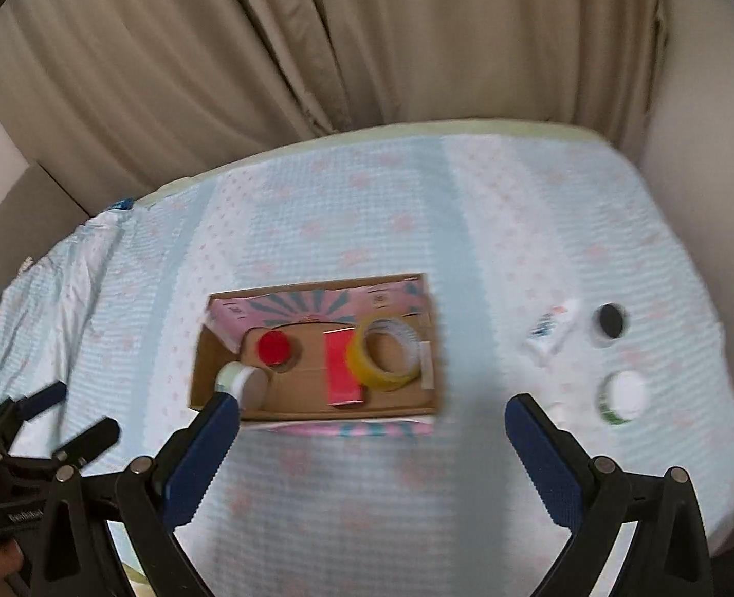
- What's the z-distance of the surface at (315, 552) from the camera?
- 284 mm
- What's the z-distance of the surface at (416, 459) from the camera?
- 326 mm
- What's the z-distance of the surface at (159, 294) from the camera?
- 546 mm
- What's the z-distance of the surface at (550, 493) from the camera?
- 68 mm
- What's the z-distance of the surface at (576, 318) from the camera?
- 365 mm
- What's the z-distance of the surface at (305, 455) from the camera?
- 353 mm
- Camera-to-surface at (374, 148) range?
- 614 mm
